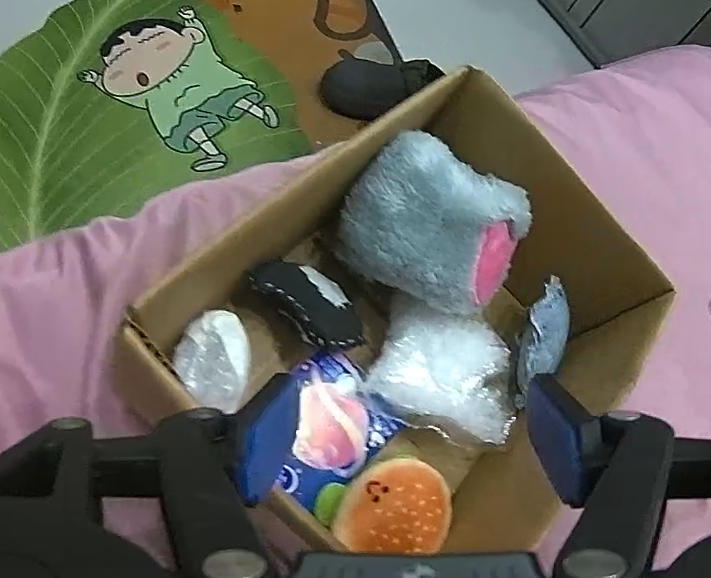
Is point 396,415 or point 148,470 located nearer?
point 148,470

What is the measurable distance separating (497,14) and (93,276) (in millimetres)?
1245

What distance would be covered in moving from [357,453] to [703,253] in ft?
1.052

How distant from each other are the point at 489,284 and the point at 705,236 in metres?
0.266

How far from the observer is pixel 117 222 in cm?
29.0

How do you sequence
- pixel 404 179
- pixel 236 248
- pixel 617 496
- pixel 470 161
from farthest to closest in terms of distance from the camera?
pixel 470 161, pixel 404 179, pixel 236 248, pixel 617 496

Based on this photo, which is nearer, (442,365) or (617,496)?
(617,496)

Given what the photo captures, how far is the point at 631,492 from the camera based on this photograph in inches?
2.89

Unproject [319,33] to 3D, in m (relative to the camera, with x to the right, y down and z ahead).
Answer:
(-0.071, -0.455, 1.037)

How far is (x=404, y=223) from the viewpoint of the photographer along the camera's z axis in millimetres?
242

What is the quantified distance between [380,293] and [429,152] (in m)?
0.079

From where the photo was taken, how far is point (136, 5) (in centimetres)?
93.3

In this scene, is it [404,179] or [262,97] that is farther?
[262,97]

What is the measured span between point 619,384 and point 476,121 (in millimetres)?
141

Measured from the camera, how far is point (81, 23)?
2.894ft

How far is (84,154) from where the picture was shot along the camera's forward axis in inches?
31.04

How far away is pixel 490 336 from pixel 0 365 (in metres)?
0.227

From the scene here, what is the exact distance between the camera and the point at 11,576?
0.056m

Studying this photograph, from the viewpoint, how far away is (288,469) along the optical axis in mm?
242

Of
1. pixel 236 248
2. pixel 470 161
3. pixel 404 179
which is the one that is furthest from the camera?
pixel 470 161

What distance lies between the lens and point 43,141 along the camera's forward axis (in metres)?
0.775

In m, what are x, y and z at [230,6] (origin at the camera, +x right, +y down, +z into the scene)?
(-0.233, -0.498, 1.002)

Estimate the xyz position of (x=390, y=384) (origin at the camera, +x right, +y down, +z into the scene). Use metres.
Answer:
(0.014, 0.041, 0.259)
